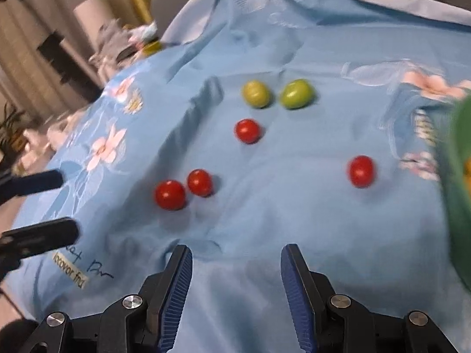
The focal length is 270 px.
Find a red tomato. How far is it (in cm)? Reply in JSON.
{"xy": [168, 192], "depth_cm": 25.9}
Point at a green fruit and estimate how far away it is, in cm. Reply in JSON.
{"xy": [299, 92], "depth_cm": 30.7}
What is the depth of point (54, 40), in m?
0.981
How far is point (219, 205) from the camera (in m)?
0.259
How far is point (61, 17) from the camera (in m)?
1.073
